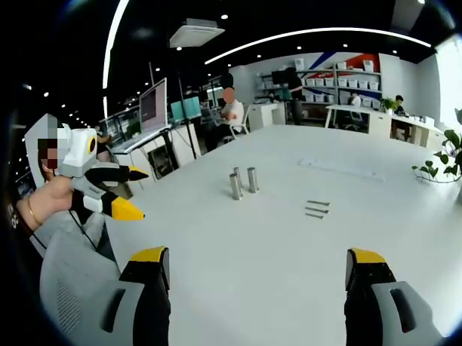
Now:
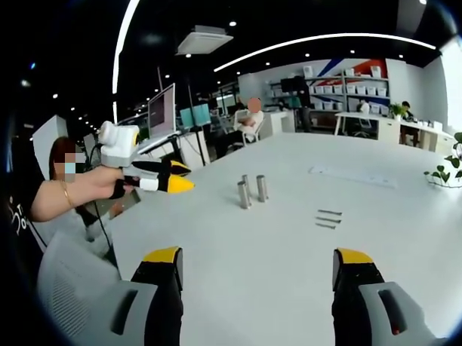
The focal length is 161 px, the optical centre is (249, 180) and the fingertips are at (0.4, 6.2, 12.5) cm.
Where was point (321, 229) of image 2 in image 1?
[310, 219]
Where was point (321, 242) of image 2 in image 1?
[311, 233]
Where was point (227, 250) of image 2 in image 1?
[220, 240]
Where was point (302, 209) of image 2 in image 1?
[292, 200]
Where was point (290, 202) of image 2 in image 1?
[280, 193]
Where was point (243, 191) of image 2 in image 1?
[235, 182]
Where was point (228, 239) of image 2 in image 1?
[221, 229]
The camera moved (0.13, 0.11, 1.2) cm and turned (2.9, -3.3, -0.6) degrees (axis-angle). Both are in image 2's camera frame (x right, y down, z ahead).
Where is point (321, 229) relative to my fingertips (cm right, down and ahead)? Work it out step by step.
Match in image 1: (310, 219)
Lens distortion: too large to triangulate
Depth ≈ 27.3 cm
Right of the camera ≈ 13.7 cm
Down from the camera ≈ 9.3 cm
From the fingertips = (right, down, depth) - fingertips = (13.7, 9.3, 27.3) - (0.4, 6.2, 12.5) = (13.3, 3.1, 14.8) cm
Between the fingers? no
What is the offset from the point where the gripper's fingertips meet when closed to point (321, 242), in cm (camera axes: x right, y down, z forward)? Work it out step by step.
Match in image 1: (311, 233)
Lens distortion: too large to triangulate
Depth ≈ 24.4 cm
Right of the camera ≈ 12.6 cm
Down from the camera ≈ 10.8 cm
From the fingertips = (right, down, depth) - fingertips = (12.6, 10.8, 24.4) - (0.4, 6.2, 12.5) = (12.2, 4.6, 11.9) cm
Between the fingers? no
